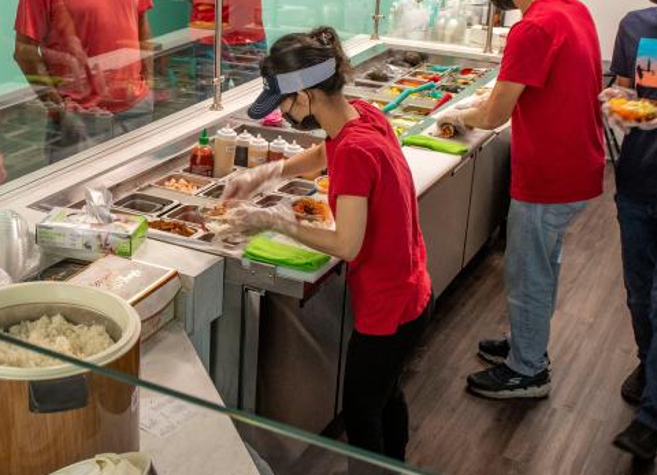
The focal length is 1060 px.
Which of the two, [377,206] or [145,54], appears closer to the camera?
[377,206]

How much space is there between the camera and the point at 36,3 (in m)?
3.21

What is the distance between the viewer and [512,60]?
3.71m

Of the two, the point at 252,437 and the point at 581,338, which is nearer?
the point at 252,437

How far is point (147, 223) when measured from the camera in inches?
125

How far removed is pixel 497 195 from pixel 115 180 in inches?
92.7

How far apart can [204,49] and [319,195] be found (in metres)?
0.80

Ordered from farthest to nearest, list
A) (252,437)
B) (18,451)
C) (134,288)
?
(134,288), (18,451), (252,437)

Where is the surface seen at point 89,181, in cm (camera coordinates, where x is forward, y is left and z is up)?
(346, 79, 18)

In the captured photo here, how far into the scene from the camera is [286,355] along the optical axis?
344 cm

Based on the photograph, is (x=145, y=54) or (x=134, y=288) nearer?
(x=134, y=288)

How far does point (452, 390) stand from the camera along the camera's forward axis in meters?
4.26

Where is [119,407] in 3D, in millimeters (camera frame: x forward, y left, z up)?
(1323, 261, -213)

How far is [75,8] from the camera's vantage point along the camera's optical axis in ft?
11.1

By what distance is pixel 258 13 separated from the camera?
4.51 metres

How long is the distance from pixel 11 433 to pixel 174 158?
236 cm

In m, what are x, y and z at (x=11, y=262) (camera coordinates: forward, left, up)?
(2.85, 0.87, -0.07)

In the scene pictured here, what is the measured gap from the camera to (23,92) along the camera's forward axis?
10.8 ft

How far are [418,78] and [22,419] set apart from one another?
402cm

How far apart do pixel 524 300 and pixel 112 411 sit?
9.62 ft

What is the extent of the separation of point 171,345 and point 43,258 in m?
0.56

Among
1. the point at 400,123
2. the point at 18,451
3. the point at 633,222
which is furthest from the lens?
the point at 400,123

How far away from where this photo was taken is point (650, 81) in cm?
366
